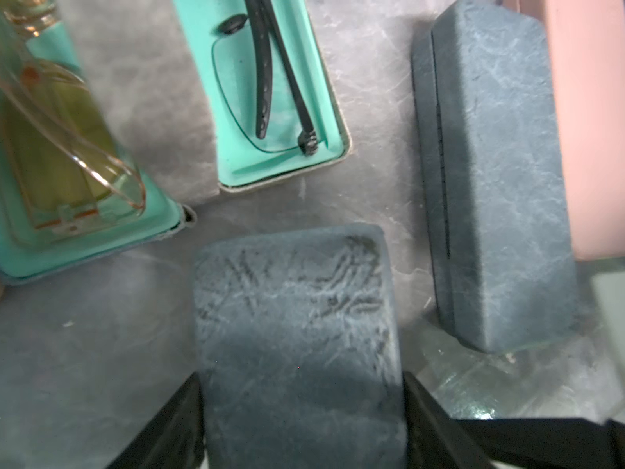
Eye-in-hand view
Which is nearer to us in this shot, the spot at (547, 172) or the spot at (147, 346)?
the spot at (147, 346)
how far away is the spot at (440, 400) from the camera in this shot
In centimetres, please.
15.0 cm
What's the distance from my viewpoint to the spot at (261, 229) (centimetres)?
12.9 cm
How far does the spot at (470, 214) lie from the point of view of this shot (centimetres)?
12.5 cm
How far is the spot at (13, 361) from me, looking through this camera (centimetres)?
9.9 cm
